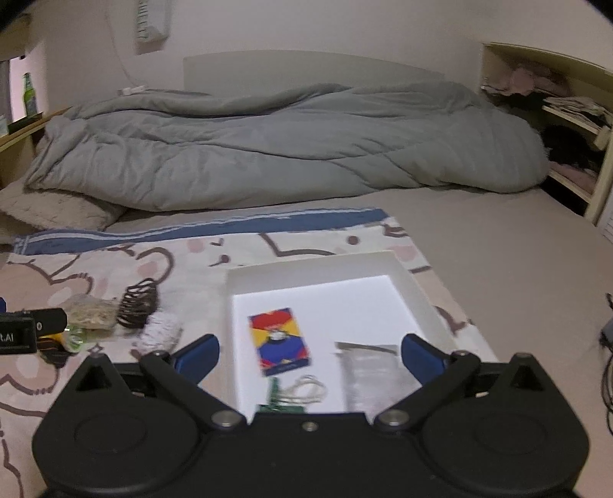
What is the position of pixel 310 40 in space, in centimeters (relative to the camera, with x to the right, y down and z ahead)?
(-0.9, -90.8, 88.8)

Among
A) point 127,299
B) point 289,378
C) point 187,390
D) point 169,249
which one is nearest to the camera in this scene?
point 187,390

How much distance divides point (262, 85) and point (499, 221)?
3.260 ft

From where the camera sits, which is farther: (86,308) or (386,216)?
(386,216)

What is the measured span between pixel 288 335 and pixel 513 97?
1.368 meters

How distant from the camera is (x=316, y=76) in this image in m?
0.985

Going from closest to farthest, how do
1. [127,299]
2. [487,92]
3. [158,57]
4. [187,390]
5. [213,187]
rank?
[187,390] → [127,299] → [213,187] → [158,57] → [487,92]

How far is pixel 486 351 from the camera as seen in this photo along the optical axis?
0.327 meters

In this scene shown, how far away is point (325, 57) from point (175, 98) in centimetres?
61.5

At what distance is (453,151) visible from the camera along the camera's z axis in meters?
0.759

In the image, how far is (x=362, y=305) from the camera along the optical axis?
0.424 meters

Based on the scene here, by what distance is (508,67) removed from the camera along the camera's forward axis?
3.226 feet

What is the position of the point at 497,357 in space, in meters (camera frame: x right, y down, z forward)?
(0.279, 0.140, 0.351)

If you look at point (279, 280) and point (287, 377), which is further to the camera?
point (279, 280)

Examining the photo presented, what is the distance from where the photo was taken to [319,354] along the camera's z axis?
1.162 ft

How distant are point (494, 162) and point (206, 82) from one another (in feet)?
3.660

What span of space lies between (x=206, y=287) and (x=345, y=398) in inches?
10.85

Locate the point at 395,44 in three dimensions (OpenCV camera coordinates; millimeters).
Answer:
(364, -971, 937)

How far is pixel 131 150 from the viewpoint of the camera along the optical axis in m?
0.597

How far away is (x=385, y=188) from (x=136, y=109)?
82.2 cm

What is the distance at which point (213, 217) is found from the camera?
25.23 inches

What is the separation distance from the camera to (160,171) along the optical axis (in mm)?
613
